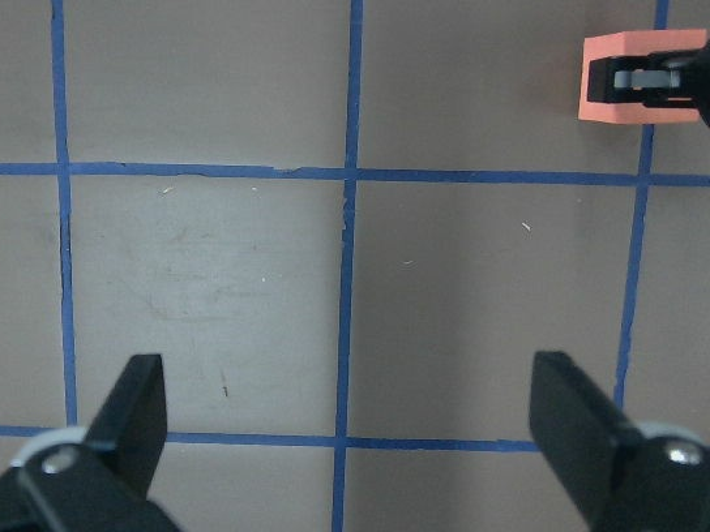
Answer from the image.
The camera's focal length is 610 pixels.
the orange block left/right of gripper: right
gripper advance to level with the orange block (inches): 11.6
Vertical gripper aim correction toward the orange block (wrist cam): up
